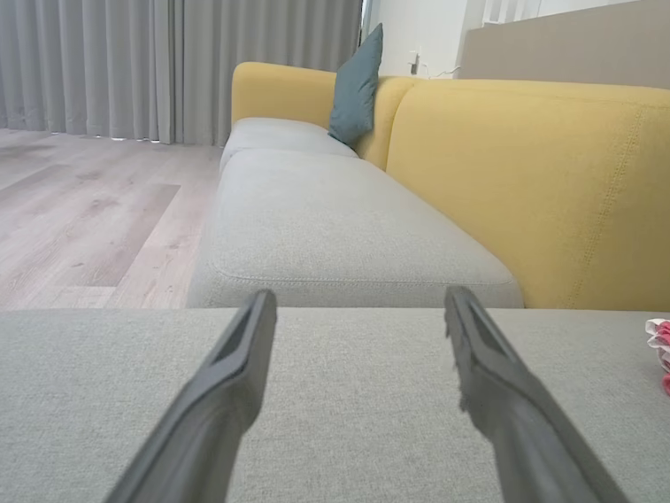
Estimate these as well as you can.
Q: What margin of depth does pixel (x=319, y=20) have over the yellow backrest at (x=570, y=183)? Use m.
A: 2.76
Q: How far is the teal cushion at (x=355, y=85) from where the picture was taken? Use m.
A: 1.91
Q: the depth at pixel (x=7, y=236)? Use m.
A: 1.49
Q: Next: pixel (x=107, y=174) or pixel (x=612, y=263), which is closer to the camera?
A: pixel (x=612, y=263)
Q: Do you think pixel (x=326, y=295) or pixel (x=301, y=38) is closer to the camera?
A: pixel (x=326, y=295)
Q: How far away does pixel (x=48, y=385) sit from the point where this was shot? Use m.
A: 0.33
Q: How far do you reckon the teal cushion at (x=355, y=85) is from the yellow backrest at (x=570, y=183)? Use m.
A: 1.39
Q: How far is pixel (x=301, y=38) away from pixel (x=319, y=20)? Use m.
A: 0.19
